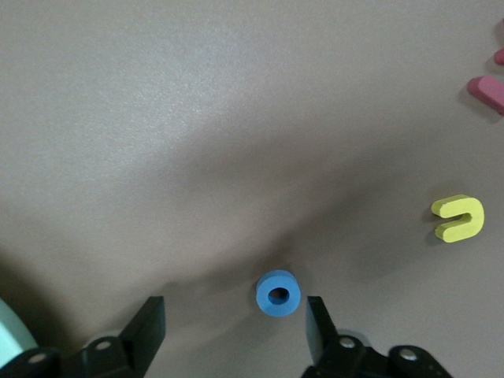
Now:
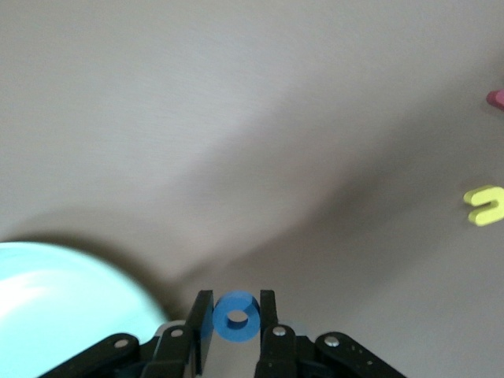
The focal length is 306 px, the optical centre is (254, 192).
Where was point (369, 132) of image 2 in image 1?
[322, 117]
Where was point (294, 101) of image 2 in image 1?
[227, 69]
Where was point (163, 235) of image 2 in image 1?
[49, 231]
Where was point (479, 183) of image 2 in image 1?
[450, 192]
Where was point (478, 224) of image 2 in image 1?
[446, 240]
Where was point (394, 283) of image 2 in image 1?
[343, 306]
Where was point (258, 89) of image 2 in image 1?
[180, 47]
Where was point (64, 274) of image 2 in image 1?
out of view
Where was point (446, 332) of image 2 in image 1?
hidden
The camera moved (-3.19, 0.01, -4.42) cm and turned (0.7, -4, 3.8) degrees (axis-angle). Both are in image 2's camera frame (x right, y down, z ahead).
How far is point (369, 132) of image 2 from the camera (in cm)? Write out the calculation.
Same point in image 1: (322, 117)
Lens distortion: small
With the camera's turn undone = (322, 117) rotated by (-0.7, 4, -3.8) degrees = (339, 115)
Disparity in x = 339 - 369 = -30 px
Pixels from centre = 339 - 254 = 85 px
Depth = (focal length * move right - pixels from centre * move ahead) / disparity = (306 * (-3.19) - 85 * (-4.42)) / (-30) = (-976.14 - (-375.7)) / (-30) = -600.44 / (-30) = 20.0 cm
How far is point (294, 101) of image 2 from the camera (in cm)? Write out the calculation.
Same point in image 1: (227, 69)
Lens distortion: small
With the camera's turn undone = (227, 69) rotated by (-0.7, 4, -3.8) degrees = (241, 75)
Disparity in x = 241 - 294 = -53 px
Pixels from centre = 241 - 254 = -13 px
Depth = (focal length * move right - pixels from centre * move ahead) / disparity = (306 * (-3.19) - (-13) * (-4.42)) / (-53) = (-976.14 - 57.46) / (-53) = -1033.6 / (-53) = 19.5 cm
